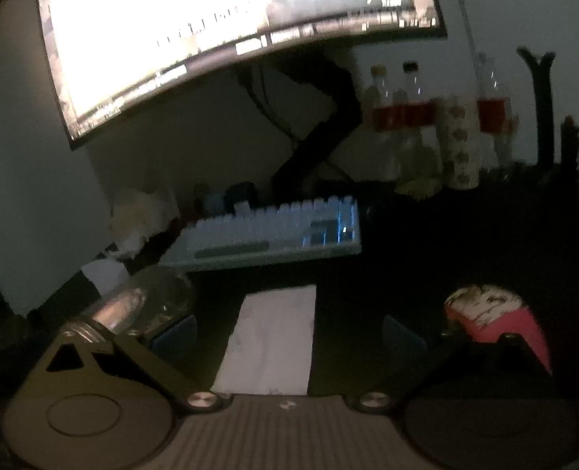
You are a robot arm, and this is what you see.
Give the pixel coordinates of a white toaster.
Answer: White toaster not found
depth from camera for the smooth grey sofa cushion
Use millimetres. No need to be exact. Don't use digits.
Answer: No smooth grey sofa cushion visible
What's the camera's distance to the paper cup? Use millimetres. No need to be exact. Don't use digits.
Answer: Three hundred ninety-seven millimetres
I want to know how far the spot at pixel (101,117) is from the spot at pixel (128,23). Use millimetres. No need to be exact. Don't use digits.
Answer: One hundred fifty-five millimetres
